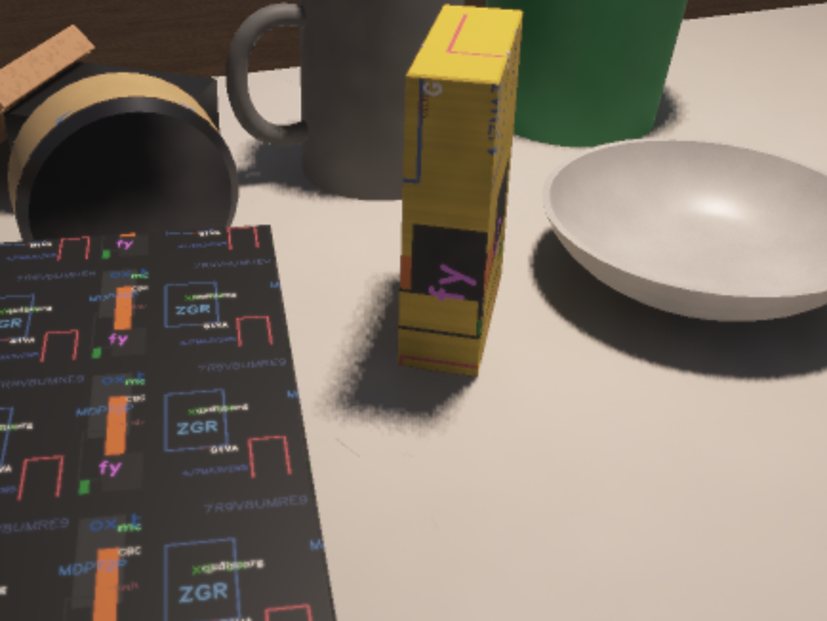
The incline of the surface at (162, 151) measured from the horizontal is 90°.
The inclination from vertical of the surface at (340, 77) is 0°.
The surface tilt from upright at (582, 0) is 6°.
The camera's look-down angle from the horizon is 33°.
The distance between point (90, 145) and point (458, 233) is 137 mm.
